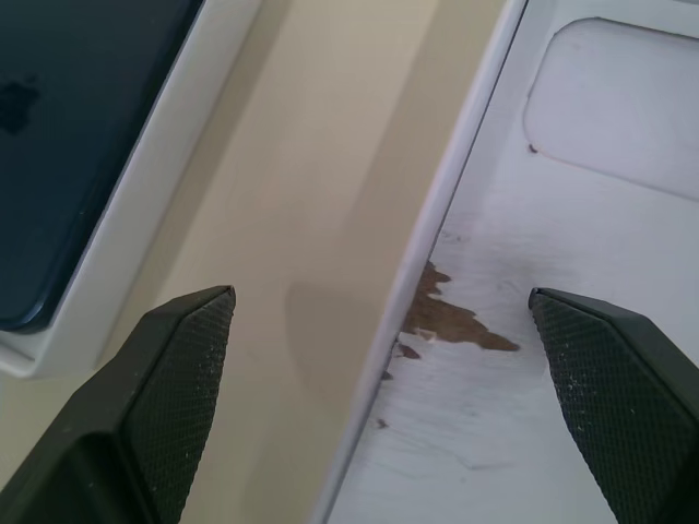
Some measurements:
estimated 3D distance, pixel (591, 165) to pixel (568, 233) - 0.019m
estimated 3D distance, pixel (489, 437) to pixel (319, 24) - 0.127m
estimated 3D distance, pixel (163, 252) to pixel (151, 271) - 0.006m
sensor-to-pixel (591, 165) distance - 0.107m
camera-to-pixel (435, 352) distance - 0.106m
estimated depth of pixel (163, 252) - 0.128m
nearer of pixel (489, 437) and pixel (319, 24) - pixel (489, 437)
